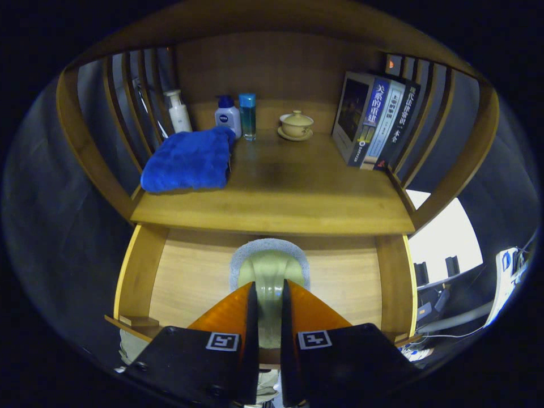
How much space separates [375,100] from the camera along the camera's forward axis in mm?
244

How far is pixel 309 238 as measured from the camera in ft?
1.293

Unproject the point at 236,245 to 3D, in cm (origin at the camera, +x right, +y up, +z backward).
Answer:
(-7.6, -10.0, -37.7)

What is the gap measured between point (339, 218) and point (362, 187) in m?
0.110

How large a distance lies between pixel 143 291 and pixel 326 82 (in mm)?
693

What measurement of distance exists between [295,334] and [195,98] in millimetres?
571

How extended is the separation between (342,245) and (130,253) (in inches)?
17.19

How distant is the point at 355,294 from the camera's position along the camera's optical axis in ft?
1.015

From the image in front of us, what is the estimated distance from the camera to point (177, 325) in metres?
0.252

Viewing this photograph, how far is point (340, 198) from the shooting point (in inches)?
12.76

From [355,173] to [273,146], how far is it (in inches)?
8.13

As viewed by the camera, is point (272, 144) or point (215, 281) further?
point (272, 144)

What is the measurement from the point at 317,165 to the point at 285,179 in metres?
0.092

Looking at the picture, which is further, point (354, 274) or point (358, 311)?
point (354, 274)

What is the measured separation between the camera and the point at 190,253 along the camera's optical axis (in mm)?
359

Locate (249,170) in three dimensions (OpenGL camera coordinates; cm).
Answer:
(-4.6, 7.9, -37.1)

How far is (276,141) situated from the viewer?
454 mm

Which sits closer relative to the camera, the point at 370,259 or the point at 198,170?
the point at 198,170

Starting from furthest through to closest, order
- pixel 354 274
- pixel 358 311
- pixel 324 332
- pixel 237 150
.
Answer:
pixel 237 150 → pixel 354 274 → pixel 358 311 → pixel 324 332

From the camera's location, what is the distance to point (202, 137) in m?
0.358

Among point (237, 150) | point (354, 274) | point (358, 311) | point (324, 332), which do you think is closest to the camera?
point (324, 332)

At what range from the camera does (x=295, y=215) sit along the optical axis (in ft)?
0.977

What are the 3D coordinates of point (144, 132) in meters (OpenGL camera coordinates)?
(-0.256, 0.169, -0.283)
